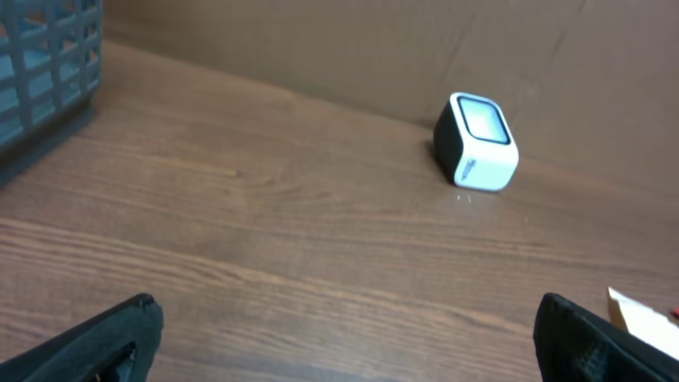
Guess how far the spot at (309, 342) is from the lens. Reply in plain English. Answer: Depth: 24.1 cm.
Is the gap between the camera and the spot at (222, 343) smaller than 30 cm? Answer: yes
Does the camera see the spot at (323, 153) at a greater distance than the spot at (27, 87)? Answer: yes
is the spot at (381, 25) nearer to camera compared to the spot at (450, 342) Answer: no
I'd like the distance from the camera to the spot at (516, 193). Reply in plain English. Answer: 50.9 cm, roughly.
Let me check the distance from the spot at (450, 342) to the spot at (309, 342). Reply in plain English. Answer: Close to 11.4 cm.
